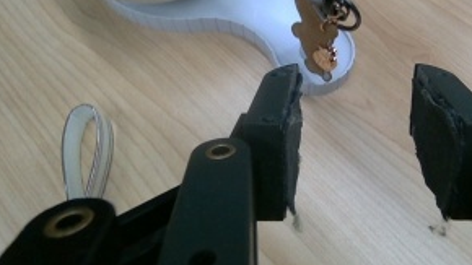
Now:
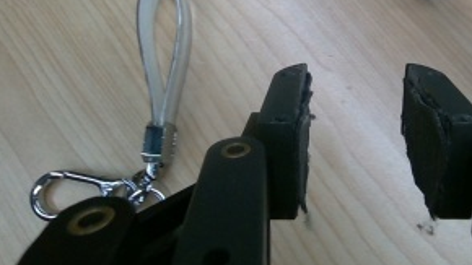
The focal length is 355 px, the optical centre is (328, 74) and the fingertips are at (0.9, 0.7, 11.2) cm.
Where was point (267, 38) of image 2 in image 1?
[177, 146]
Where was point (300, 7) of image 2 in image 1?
[204, 116]
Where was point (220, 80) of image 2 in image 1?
[136, 187]
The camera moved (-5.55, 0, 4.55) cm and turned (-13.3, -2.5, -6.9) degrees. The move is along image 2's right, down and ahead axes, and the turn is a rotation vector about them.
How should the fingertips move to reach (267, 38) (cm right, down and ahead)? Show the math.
Match in image 1: (177, 146)
Lens distortion: small
Without the rotation = (177, 146) rotated by (13.3, 2.5, 6.9) degrees = (195, 45)
Disparity in x = 195 - 267 = -72 px
Pixels from centre = 195 - 328 = -133 px
Depth = (focal length · move right - pixels from centre · move ahead) / disparity = (355 · (-5.55) - (-133) · 4.55) / (-72) = (-1970.25 - (-605.15)) / (-72) = -1365.1 / (-72) = 19.0 cm
Right of the camera = (x - centre x) · depth / focal length = (267 - 328) · 19.0 / 355 = -3.3 cm
Down from the camera = (y - centre y) · depth / focal length = (38 - 74) · 19.0 / 355 = -1.9 cm
Offset = (right, down, depth) - fingertips = (-3.3, -1.9, 19.0) - (0.9, 0.7, 11.2) = (-4.2, -2.6, 7.8) cm
Between the fingers? no
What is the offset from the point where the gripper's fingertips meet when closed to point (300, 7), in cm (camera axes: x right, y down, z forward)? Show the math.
Match in image 1: (204, 116)
Lens distortion: small
Without the rotation = (204, 116) rotated by (13.3, 2.5, 6.9) degrees = (222, 19)
Disparity in x = 222 - 300 = -78 px
Pixels from centre = 222 - 328 = -106 px
Depth = (focal length · move right - pixels from centre · move ahead) / disparity = (355 · (-5.55) - (-106) · 4.55) / (-78) = (-1970.25 - (-482.3)) / (-78) = -1487.95 / (-78) = 19.1 cm
Right of the camera = (x - centre x) · depth / focal length = (300 - 328) · 19.1 / 355 = -1.5 cm
Down from the camera = (y - centre y) · depth / focal length = (7 - 74) · 19.1 / 355 = -3.6 cm
Offset = (right, down, depth) - fingertips = (-1.5, -3.6, 19.1) - (0.9, 0.7, 11.2) = (-2.4, -4.3, 7.9) cm
Between the fingers? no
